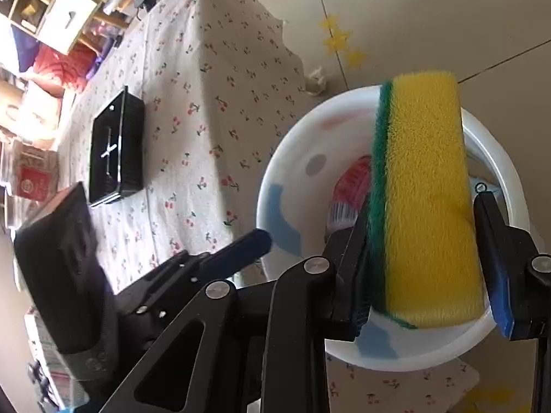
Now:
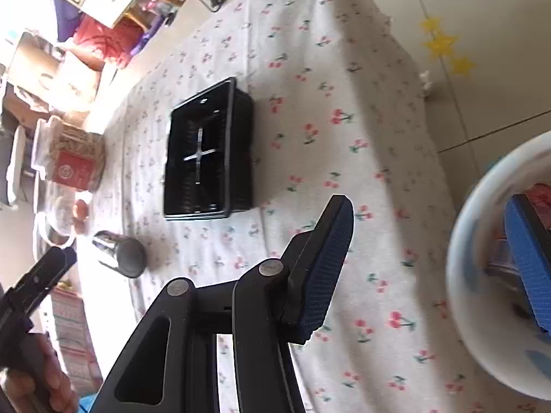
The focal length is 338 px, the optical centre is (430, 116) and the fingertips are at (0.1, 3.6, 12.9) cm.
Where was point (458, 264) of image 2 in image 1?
[263, 223]
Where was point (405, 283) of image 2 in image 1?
[226, 239]
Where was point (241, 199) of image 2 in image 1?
[134, 182]
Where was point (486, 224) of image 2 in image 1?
[299, 189]
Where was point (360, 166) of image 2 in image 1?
[201, 146]
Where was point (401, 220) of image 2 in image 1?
[226, 187]
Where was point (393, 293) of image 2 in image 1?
[220, 248]
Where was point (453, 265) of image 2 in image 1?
[260, 224]
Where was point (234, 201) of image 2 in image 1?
[126, 184]
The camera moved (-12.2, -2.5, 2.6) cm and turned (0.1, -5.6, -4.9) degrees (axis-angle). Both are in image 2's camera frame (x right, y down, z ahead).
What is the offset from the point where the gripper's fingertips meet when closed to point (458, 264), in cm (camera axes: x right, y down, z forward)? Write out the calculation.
Match in image 1: (263, 223)
Lens distortion: too large to triangulate
Depth ≈ 19.6 cm
Right of the camera ≈ 1.7 cm
Down from the camera ≈ 9.2 cm
Offset = (right, down, depth) − fingertips = (1.7, 9.2, 19.6) − (0.1, 3.6, 12.9) = (1.6, 5.6, 6.7) cm
Would closing now pinch that exact spot? no
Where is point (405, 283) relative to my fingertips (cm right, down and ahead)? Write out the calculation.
Match in image 1: (226, 239)
Lens distortion: too large to triangulate
Depth ≈ 19.2 cm
Right of the camera ≈ -1.6 cm
Down from the camera ≈ 10.4 cm
Offset = (right, down, depth) − fingertips = (-1.6, 10.4, 19.2) − (0.1, 3.6, 12.9) = (-1.7, 6.8, 6.3) cm
Would closing now pinch that exact spot? no
